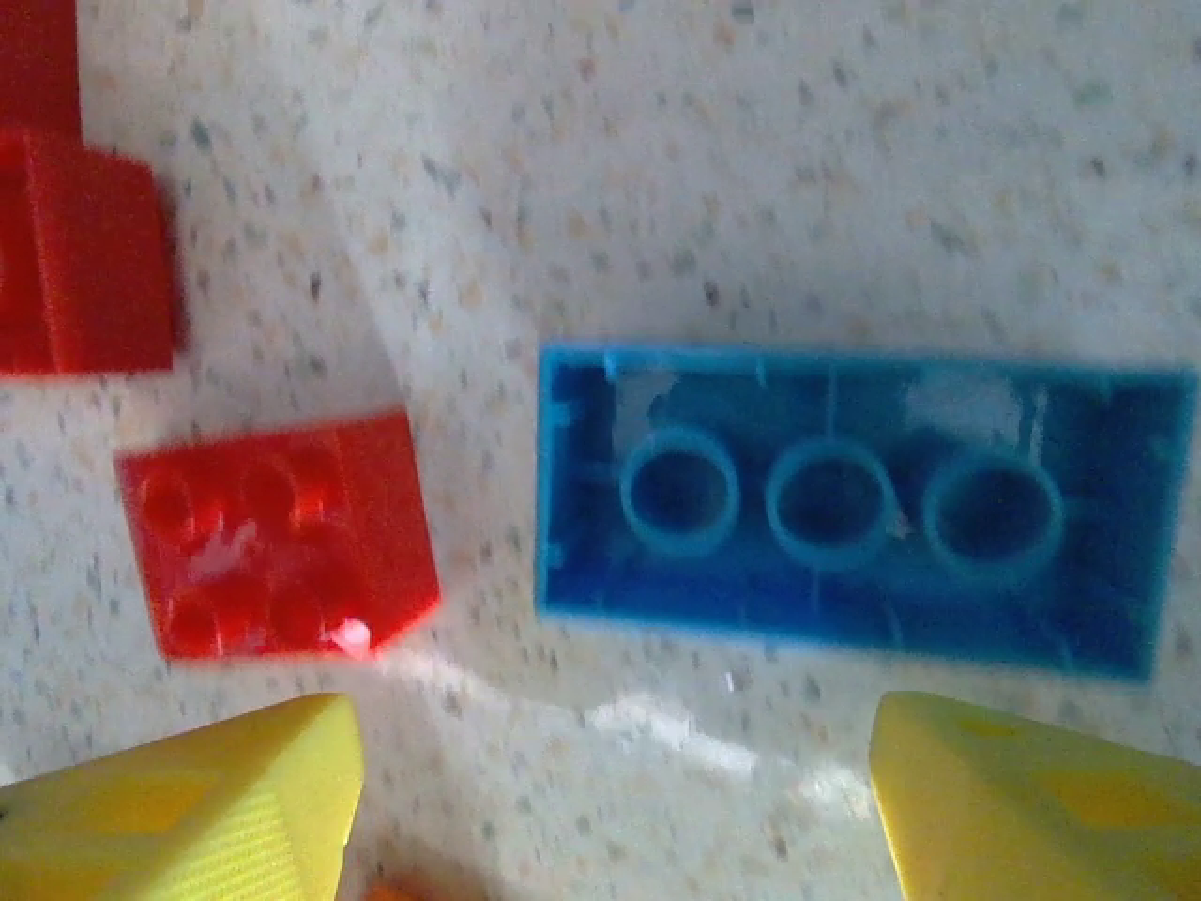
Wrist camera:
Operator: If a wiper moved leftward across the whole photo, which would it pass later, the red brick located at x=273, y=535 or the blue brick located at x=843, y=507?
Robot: the red brick
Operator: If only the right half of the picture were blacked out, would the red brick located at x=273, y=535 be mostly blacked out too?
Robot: no
